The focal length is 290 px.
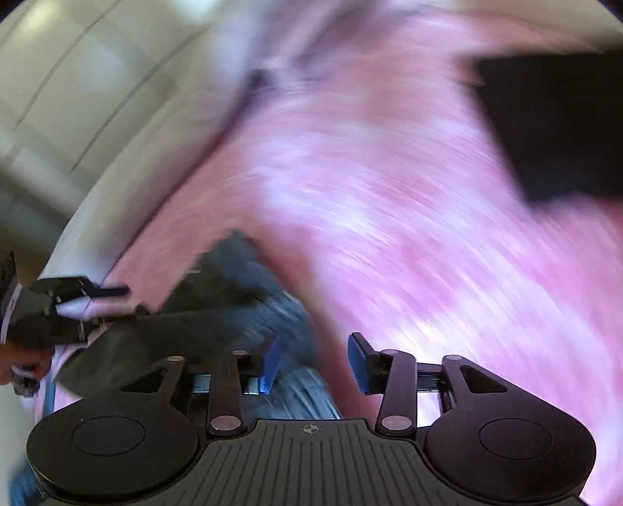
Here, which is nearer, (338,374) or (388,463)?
(388,463)

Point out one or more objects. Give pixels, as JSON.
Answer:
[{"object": "jeans", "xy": [234, 311]}]

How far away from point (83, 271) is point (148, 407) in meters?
0.722

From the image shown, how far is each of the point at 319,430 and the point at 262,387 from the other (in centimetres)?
4.3

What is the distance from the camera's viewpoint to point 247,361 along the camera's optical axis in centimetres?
9.6

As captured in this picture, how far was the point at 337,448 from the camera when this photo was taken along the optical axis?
51mm

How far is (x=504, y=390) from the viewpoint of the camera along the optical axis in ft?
0.216

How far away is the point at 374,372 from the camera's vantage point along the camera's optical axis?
0.098m

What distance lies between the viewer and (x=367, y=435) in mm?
54

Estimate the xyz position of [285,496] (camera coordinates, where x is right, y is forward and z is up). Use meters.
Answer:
(-0.004, 0.039, -0.038)

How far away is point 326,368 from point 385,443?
209 millimetres

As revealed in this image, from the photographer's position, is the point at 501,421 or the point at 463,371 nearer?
the point at 501,421

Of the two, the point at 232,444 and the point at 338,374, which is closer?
the point at 232,444

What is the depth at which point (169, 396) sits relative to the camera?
0.066 metres

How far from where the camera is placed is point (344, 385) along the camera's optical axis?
0.238m

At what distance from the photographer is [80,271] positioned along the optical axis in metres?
0.566

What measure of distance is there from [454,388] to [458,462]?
0.099 ft

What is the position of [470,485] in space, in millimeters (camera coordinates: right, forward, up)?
(30, 36, -39)
